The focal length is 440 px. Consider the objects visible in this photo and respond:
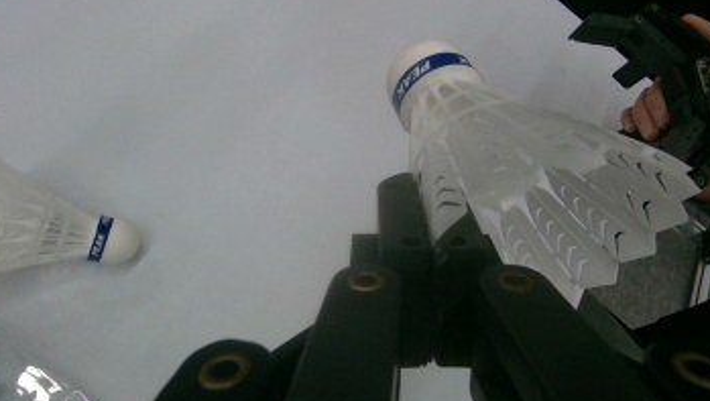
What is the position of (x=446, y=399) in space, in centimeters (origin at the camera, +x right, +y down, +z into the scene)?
(6.1, 13.2, 29.5)

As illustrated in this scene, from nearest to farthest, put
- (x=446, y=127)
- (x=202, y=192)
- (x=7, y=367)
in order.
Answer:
(x=446, y=127), (x=7, y=367), (x=202, y=192)

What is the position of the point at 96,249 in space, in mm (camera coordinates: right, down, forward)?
(-137, 26, 241)

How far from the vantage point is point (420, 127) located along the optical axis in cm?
11.8

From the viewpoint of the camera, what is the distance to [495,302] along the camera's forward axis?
2.60 inches

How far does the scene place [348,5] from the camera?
1.230ft

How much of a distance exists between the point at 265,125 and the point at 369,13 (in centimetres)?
14.6

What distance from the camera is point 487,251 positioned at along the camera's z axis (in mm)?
80

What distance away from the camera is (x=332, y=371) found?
55 millimetres

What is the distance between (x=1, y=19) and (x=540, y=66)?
0.431 meters

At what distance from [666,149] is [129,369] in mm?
363

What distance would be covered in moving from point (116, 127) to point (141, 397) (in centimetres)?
16.3

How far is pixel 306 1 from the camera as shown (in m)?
0.363

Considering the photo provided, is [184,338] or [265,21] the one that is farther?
[265,21]

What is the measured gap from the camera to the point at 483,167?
9.9 cm

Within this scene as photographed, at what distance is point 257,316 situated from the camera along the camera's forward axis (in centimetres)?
27.7

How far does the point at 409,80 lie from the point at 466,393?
0.809ft

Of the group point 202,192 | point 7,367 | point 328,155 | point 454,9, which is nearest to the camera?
point 7,367

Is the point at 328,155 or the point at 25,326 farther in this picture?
the point at 328,155

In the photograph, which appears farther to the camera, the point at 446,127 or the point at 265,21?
the point at 265,21

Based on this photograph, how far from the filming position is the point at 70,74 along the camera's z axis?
0.943 feet

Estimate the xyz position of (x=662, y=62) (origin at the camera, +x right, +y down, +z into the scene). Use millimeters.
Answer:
(227, -102, 312)

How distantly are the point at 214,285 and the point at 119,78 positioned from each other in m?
0.153
